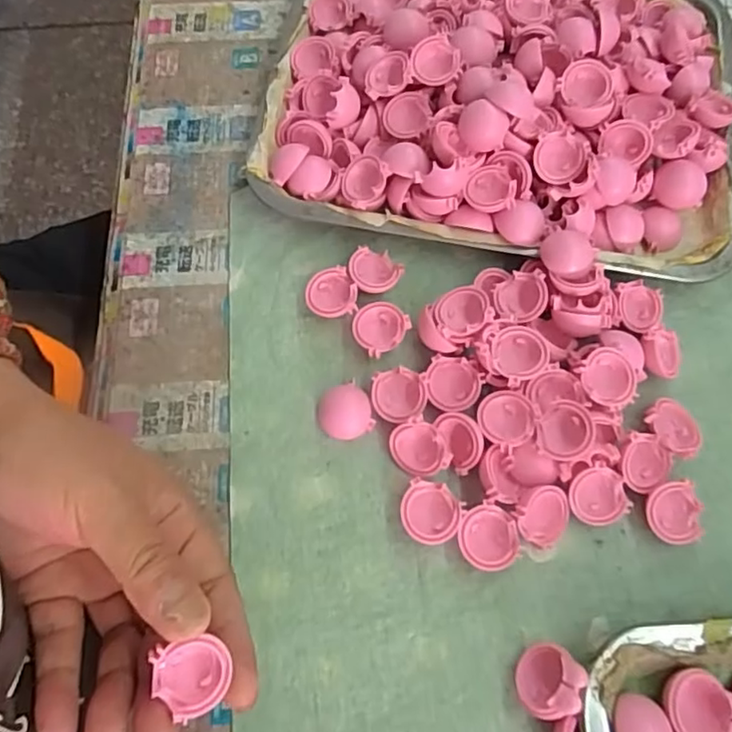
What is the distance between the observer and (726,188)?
367 mm

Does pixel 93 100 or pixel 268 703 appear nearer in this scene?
pixel 268 703

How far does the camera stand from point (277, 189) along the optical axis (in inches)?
14.43

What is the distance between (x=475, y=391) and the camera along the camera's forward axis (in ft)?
1.113

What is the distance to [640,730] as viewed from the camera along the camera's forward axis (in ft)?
0.943

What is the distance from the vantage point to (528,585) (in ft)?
1.072

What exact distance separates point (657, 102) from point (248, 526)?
34.4 centimetres

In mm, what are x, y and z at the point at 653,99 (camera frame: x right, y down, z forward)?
(178, -166, 368)

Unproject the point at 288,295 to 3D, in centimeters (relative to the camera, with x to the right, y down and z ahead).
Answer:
(-4.6, -4.4, 36.8)

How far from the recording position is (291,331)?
0.363 m

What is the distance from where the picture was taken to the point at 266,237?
377mm

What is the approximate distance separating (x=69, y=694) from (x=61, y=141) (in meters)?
1.300

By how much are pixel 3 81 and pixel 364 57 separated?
4.342ft

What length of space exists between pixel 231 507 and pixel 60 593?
0.083m

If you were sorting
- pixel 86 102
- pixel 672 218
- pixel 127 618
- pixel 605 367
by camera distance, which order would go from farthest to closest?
pixel 86 102 → pixel 672 218 → pixel 605 367 → pixel 127 618

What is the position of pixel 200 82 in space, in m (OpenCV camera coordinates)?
(-0.116, -0.199, 0.414)

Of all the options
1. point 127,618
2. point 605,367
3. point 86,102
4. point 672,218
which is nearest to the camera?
point 127,618

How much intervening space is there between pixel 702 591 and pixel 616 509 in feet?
0.184

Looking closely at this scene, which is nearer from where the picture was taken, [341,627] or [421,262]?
[341,627]

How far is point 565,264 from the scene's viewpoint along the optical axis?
336 millimetres

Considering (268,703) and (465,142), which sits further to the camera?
(465,142)

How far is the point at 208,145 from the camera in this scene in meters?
0.399

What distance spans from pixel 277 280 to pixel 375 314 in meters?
0.064
